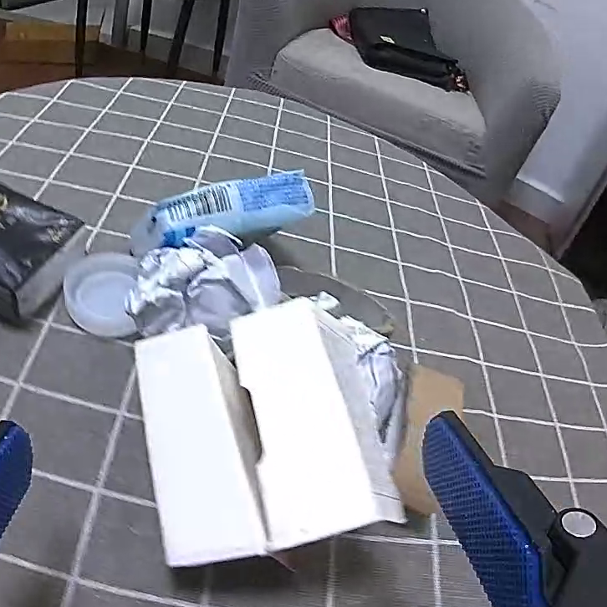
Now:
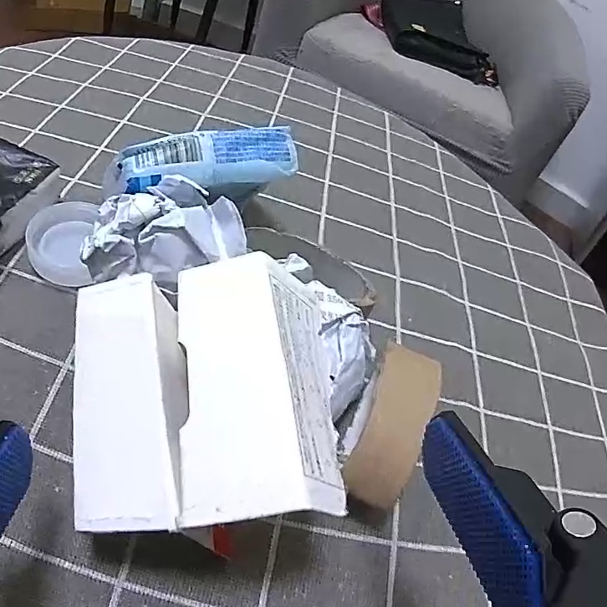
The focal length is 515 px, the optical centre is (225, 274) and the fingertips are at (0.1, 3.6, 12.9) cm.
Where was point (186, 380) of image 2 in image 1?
[254, 421]
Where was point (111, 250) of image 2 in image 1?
[162, 304]
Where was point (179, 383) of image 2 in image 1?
[244, 424]
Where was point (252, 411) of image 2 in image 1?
[320, 444]
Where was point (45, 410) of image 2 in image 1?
[109, 458]
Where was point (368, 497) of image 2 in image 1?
[411, 504]
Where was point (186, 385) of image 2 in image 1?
[255, 425]
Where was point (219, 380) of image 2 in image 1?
[288, 419]
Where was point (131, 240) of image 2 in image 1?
[180, 293]
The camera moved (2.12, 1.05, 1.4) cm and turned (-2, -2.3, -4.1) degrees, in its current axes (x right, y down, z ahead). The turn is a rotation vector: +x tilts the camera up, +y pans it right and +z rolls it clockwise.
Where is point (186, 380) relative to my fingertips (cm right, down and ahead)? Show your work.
Same point in image 1: (254, 421)
Lens distortion: small
Without the rotation = (254, 421) rotated by (2, 2.3, 4.1) degrees = (265, 405)
Disparity in x = 265 - 186 = 79 px
Pixels from centre = 265 - 225 = 40 px
Depth = (focal length * move right - pixels from centre * move ahead) / disparity = (515 * 2.12 - 40 * 1.4) / 79 = (1091.8 - 56) / 79 = 1035.8 / 79 = 13.1 cm
Right of the camera = (x - centre x) * depth / focal length = (186 - 225) * 13.1 / 515 = -1.0 cm
Down from the camera = (y - centre y) * depth / focal length = (380 - 274) * 13.1 / 515 = 2.7 cm
Offset = (right, down, depth) - fingertips = (-1.0, 2.7, 13.1) - (0.1, 3.6, 12.9) = (-1.1, -0.9, 0.2) cm
If I closed now, would that point be between the fingertips? yes
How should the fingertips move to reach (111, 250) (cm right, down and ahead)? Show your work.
Same point in image 1: (162, 304)
Lens distortion: small
Without the rotation = (162, 304) rotated by (2, 2.3, 4.1) degrees = (182, 282)
Disparity in x = 182 - 111 = 71 px
Pixels from centre = 182 - 225 = -43 px
Depth = (focal length * move right - pixels from centre * move ahead) / disparity = (515 * 2.12 - (-43) * 1.4) / 71 = (1091.8 - (-60.2)) / 71 = 1152 / 71 = 16.2 cm
Right of the camera = (x - centre x) * depth / focal length = (111 - 225) * 16.2 / 515 = -3.6 cm
Down from the camera = (y - centre y) * depth / focal length = (250 - 274) * 16.2 / 515 = -0.8 cm
Offset = (right, down, depth) - fingertips = (-3.6, -0.8, 16.2) - (0.1, 3.6, 12.9) = (-3.7, -4.4, 3.3) cm
If I closed now, would that point be between the fingertips? no
